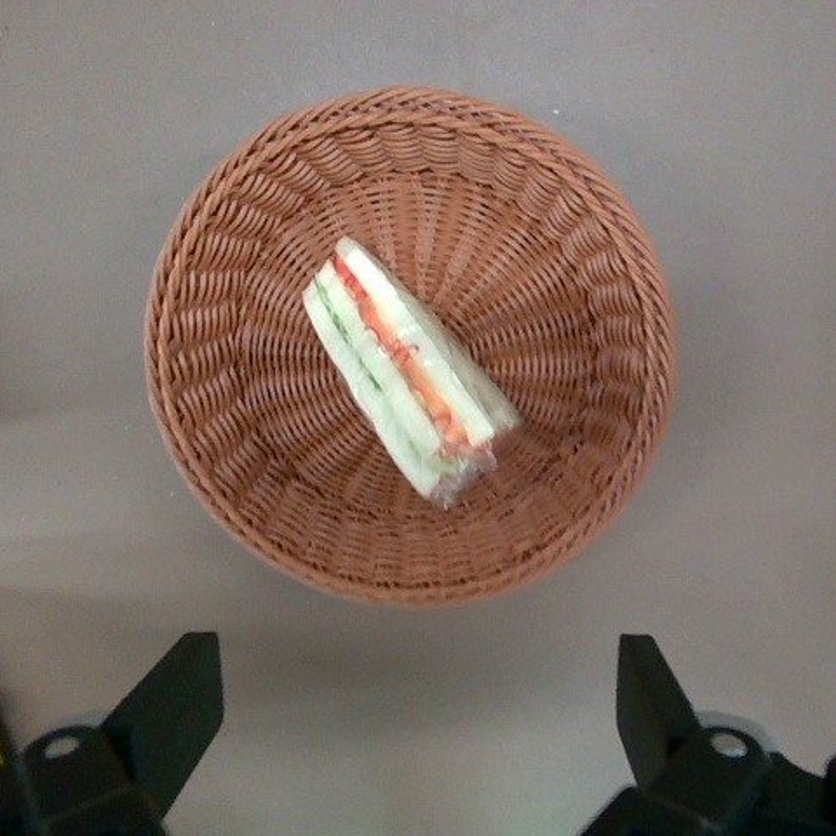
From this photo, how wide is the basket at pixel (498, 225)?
I'd put it at 28.7 cm.
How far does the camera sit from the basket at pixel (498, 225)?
It's about 38.9 cm away.
